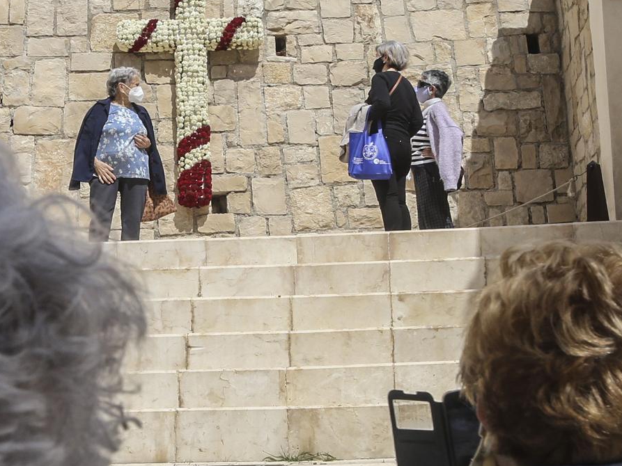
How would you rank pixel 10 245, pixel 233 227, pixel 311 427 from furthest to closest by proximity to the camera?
pixel 233 227 → pixel 311 427 → pixel 10 245

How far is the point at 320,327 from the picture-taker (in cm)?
633

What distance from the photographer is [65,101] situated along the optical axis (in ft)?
39.5

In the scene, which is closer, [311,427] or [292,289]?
[311,427]

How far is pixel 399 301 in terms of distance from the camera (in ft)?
20.8

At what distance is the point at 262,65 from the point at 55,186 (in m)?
2.28

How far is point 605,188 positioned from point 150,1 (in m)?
4.65

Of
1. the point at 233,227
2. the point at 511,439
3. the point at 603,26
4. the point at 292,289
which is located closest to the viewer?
the point at 511,439

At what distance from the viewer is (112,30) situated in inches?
481

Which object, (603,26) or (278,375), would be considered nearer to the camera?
(278,375)

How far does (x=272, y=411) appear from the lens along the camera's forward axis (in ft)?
17.2

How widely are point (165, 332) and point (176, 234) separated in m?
5.86

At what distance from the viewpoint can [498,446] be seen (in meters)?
1.58

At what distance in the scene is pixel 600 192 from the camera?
393 inches

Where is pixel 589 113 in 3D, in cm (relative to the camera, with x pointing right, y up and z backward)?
(235, 101, -1137)

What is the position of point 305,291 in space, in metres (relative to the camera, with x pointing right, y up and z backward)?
(-0.03, -0.30, -6.75)

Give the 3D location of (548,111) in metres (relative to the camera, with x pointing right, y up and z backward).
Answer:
(2.24, 1.15, -12.66)

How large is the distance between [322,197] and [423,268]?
549 cm

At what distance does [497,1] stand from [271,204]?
2.98 metres

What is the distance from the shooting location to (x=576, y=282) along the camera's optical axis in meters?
1.57

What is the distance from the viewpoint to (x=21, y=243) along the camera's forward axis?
95 centimetres

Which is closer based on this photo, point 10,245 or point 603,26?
point 10,245

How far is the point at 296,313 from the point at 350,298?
0.90ft
